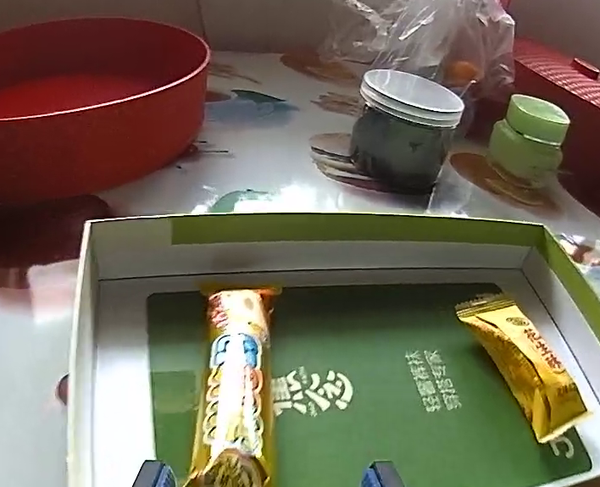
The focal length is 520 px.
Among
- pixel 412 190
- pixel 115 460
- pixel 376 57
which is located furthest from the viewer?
pixel 376 57

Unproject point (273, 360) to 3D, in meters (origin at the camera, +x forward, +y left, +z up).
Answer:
(0.213, 0.011, -0.049)

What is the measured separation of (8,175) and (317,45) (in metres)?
0.38

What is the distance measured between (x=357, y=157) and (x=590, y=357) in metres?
0.20

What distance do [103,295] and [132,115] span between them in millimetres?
106

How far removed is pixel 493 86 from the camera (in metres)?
0.44

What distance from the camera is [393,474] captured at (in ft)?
0.34

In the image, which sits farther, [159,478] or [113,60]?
[113,60]

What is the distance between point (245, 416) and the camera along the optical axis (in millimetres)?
150

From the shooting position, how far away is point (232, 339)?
0.602 ft

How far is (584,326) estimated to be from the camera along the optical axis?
0.801ft

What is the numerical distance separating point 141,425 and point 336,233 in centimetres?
12.7

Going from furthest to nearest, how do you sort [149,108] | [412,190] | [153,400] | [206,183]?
[412,190] → [206,183] → [149,108] → [153,400]

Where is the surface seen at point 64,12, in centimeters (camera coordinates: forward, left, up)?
(46.2, 23.1, 24.9)

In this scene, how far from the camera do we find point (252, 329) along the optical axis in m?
0.19

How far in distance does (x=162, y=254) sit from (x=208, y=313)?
0.04 meters

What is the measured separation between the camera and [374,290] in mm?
257

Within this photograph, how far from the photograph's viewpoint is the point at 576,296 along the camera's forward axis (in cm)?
25.2

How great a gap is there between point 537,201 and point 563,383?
0.689ft

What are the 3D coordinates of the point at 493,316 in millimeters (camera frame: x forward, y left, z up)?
(241, -95, -32)

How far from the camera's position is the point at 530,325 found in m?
0.23

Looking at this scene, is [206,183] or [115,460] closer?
[115,460]
